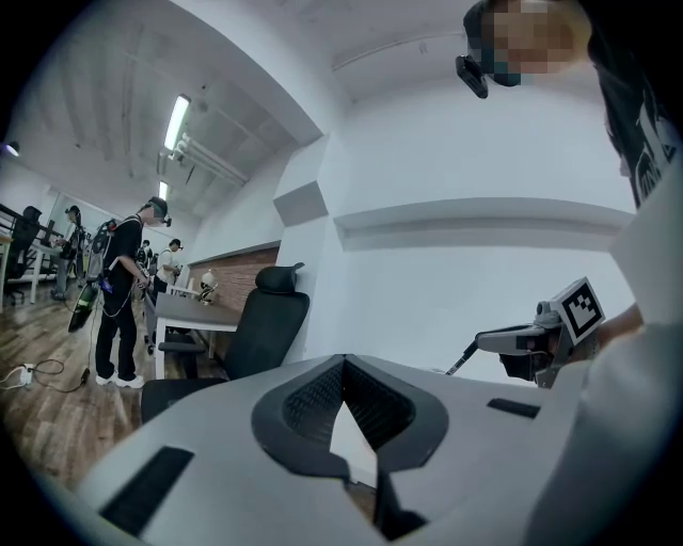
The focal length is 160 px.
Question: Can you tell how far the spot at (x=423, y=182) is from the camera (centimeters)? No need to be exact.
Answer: The camera is 67 cm from the spot at (x=423, y=182).

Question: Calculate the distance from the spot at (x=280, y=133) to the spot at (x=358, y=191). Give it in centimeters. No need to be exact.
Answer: It comes to 201 cm.

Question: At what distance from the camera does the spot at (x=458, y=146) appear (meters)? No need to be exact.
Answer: 0.60 m, roughly.

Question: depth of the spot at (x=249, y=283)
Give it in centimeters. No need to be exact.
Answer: The spot at (x=249, y=283) sits about 156 cm away.

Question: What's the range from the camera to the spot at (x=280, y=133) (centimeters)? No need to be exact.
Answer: I'd estimate 178 cm.

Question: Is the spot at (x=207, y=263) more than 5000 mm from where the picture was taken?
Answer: no

